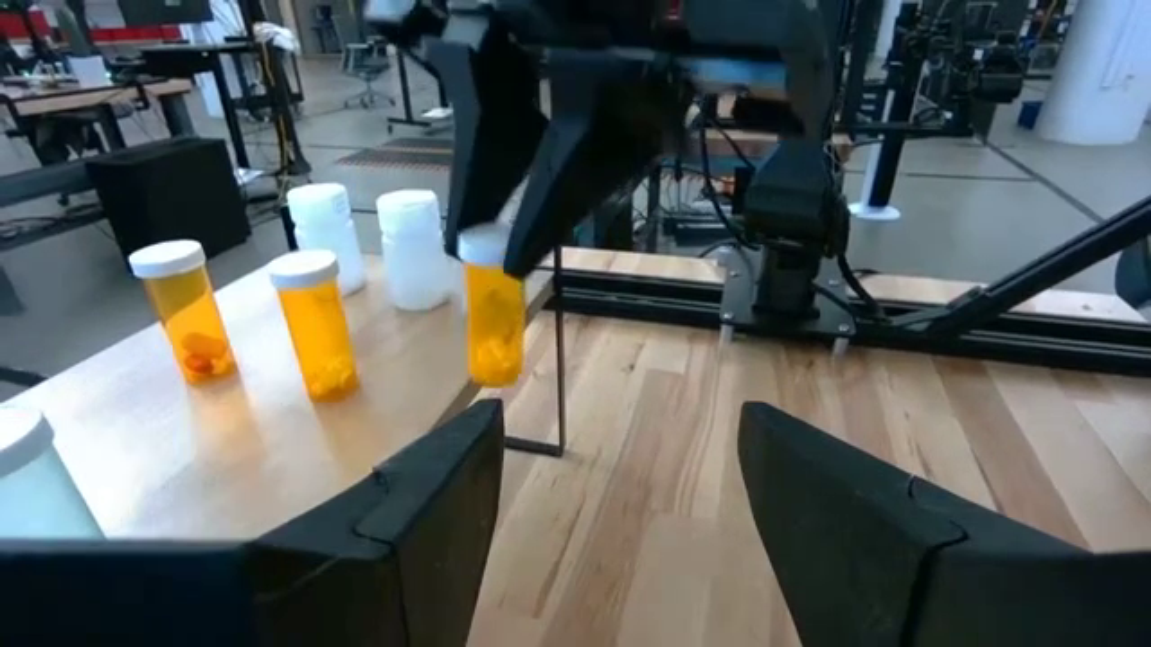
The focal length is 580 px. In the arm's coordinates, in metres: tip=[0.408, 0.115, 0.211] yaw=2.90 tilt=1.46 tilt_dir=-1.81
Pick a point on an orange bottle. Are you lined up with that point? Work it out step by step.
Orange bottle: at (495, 327)
Where the gripper would land if lowered vertically: below the picture
Gap right in the picture ~ -0.046 m
Gap up in the picture ~ 0.125 m
Picture right, in the arm's axes = (cos(yaw), sin(yaw)) = (cos(2.90), sin(2.90)) = (-0.971, 0.239)
Picture up, in the arm's axes = (-sin(yaw), cos(yaw)) = (-0.239, -0.971)
Move = gap right * picture right + gap up * picture up = -0.046 * (-0.971, 0.239) + 0.125 * (-0.239, -0.971) = (0.015, -0.132) m
New position = tip + move = (0.408, 0.115) + (0.015, -0.132) = (0.423, -0.017) m
Length of the move = sqrt(0.015**2 + (-0.132)**2) = 0.133 m
Lined up (within 0.02 m)? 0.133 >= 0.02, so no
